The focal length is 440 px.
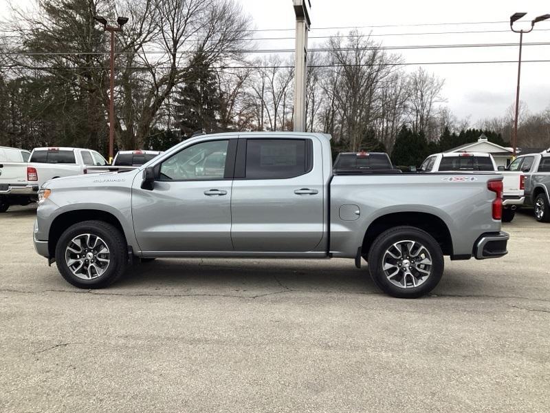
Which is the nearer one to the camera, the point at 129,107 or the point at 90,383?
the point at 90,383

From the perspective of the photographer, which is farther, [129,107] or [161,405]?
[129,107]

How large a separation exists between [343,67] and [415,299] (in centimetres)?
4609

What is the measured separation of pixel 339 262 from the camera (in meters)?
7.19

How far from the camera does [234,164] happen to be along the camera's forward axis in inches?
212

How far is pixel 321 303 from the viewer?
499cm

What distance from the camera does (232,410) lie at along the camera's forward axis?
2797 millimetres

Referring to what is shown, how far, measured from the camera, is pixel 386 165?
13.1 metres

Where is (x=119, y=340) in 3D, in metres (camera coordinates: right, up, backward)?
(-1.36, -1.18, -3.89)

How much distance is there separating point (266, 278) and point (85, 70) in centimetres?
2896

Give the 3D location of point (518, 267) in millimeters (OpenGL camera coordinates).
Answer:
(3845, -960, -6992)

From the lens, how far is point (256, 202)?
5215mm

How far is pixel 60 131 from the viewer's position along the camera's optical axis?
32719 millimetres

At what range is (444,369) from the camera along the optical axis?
3.37 metres

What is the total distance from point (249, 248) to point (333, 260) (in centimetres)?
240

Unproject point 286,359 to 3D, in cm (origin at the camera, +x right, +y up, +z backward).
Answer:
(9, -122, -353)

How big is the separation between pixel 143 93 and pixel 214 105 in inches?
392

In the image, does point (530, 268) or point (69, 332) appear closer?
point (69, 332)

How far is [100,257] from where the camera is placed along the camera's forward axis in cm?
546

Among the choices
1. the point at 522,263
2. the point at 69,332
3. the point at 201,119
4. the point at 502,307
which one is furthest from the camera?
the point at 201,119

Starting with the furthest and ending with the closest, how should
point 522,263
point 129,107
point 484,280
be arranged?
point 129,107
point 522,263
point 484,280

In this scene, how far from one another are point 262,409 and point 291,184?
288cm

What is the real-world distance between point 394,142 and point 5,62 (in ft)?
151
